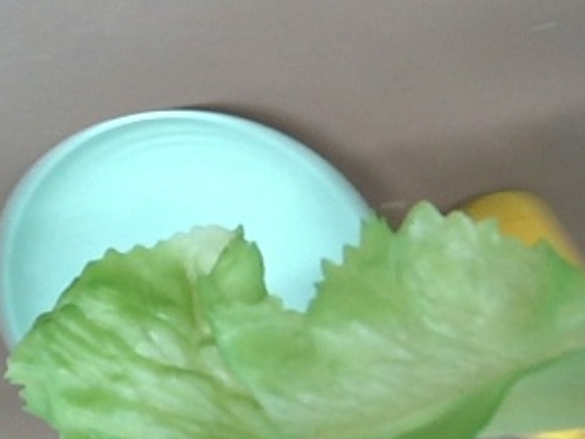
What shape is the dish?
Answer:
The dish looks rounded.
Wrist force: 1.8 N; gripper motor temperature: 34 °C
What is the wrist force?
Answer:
1.8 N
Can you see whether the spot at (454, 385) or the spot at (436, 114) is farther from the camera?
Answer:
spot at (436, 114)
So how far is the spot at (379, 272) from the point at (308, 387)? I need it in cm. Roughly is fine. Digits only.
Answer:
3
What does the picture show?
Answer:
Green, frilly lettuce is close to the camera, partly covering a pale turquoise dish, with something yellow-orange behind it on a brownish surface.
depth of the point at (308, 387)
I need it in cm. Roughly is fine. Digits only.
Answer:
16
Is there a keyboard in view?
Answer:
No, there is no keyboard in view.
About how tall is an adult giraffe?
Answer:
An adult giraffe is about 4.5 to 5.5 metres tall.
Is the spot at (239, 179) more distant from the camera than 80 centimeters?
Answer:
Nope.
